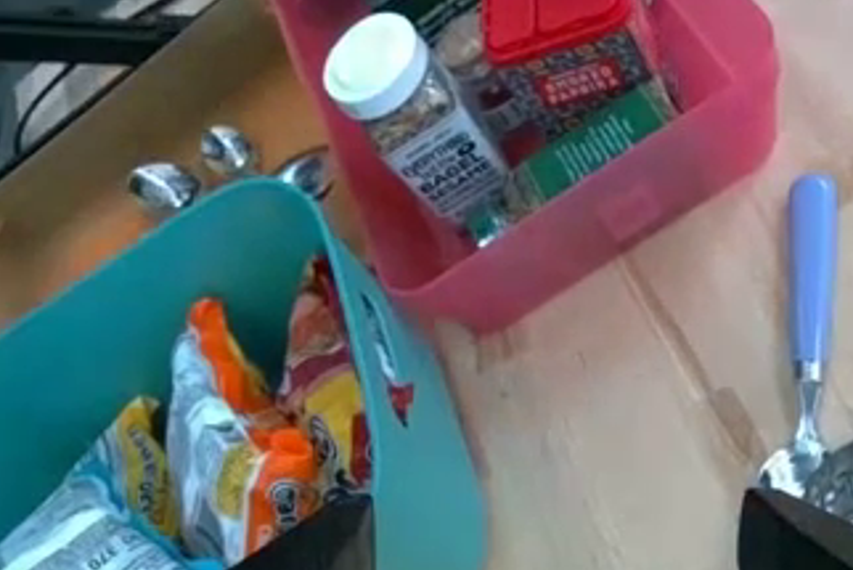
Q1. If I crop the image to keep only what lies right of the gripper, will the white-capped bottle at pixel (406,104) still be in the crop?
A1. No.

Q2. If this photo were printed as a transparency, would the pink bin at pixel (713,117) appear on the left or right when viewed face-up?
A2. Right.

